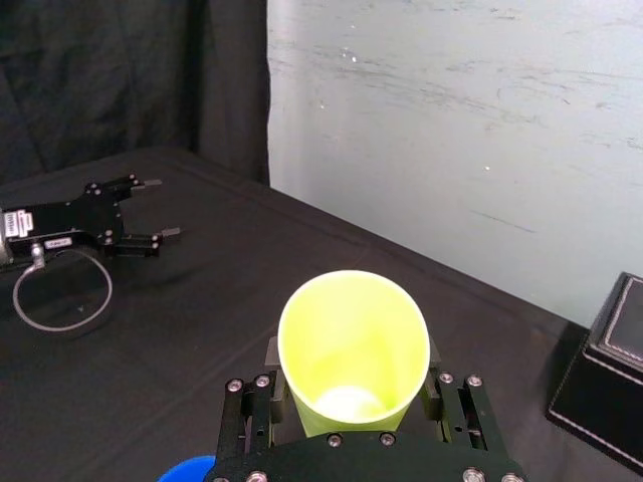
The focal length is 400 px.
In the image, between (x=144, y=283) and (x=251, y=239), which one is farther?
(x=251, y=239)

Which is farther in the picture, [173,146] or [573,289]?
[173,146]

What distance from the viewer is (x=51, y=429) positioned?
324 millimetres

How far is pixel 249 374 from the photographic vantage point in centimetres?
37.8

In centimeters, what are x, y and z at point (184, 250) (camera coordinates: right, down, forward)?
(-19.4, 0.4, 54.2)

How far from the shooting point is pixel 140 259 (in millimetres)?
521

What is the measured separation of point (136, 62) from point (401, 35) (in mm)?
505

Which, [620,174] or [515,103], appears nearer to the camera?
[620,174]

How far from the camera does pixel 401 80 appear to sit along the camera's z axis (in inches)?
29.31

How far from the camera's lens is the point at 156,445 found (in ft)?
1.040

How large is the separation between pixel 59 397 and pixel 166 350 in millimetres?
95

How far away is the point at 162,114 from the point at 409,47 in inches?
20.54

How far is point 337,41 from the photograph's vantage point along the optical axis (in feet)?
2.641

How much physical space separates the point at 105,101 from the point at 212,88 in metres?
0.226

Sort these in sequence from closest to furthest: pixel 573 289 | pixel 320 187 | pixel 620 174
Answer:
pixel 620 174, pixel 573 289, pixel 320 187

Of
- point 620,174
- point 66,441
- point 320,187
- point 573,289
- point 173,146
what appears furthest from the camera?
point 320,187

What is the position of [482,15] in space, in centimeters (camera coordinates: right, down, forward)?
(24.4, -36.0, 60.8)

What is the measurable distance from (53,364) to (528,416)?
1.462 feet

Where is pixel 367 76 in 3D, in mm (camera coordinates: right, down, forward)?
(84, -343, 791)

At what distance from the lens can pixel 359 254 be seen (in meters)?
0.544

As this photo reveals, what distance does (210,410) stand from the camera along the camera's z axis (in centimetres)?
34.5

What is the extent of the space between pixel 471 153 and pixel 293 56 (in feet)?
1.530

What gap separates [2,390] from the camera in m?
0.353
